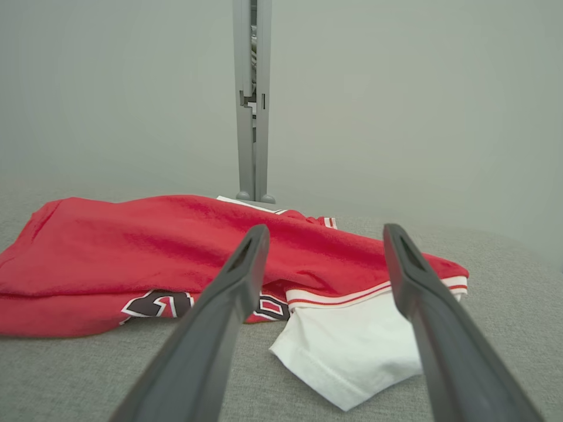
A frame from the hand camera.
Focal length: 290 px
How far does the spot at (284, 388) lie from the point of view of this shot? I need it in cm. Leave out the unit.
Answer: 20.8
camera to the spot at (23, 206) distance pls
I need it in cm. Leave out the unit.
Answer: 42.3
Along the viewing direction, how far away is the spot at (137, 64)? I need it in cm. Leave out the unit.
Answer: 71.5
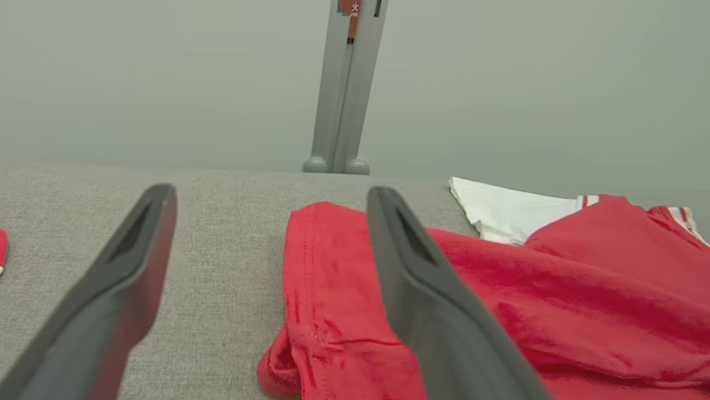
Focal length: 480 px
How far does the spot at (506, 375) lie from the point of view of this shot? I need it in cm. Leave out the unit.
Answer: 6.9
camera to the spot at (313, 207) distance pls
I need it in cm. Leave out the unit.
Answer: 31.4
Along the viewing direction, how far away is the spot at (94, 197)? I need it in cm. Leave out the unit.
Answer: 33.9
